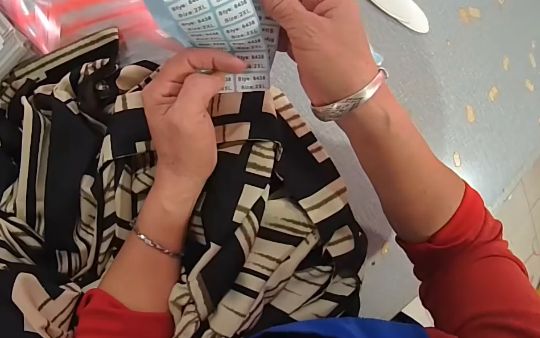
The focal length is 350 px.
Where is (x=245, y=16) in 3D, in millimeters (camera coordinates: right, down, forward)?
(-14, -106, 228)

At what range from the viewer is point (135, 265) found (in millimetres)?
272

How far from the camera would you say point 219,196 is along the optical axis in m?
0.296

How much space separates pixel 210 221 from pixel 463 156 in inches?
14.24

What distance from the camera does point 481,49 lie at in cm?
42.4

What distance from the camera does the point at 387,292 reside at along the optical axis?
1.464 ft

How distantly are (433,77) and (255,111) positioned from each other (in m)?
0.263

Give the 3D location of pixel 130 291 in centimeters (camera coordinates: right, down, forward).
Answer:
(-11.7, 10.4, 26.8)

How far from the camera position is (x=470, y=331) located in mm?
196

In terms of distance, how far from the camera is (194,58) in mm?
249

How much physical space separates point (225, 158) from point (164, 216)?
7.4 centimetres

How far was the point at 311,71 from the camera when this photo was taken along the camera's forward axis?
0.234 m

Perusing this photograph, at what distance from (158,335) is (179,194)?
0.425ft

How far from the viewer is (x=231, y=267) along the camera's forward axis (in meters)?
0.292

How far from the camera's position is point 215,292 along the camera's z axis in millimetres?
285

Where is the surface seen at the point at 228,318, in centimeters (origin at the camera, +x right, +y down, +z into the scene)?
(-3.3, 12.7, 28.0)
